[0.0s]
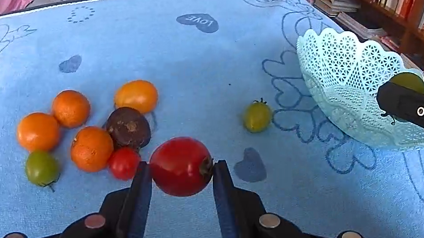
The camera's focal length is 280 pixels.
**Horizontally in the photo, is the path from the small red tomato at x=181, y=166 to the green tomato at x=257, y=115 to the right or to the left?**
right

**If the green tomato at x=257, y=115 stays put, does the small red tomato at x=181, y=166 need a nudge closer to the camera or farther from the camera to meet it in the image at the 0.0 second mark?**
farther

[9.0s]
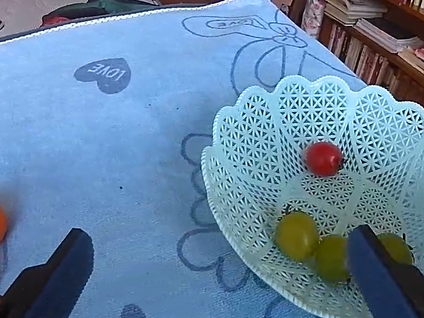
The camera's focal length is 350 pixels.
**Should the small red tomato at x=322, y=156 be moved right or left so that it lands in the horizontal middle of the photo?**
left

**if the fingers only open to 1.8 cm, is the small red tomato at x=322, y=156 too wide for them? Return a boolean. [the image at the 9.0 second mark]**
true

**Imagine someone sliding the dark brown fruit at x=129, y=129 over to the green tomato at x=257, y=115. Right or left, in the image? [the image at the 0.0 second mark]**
right

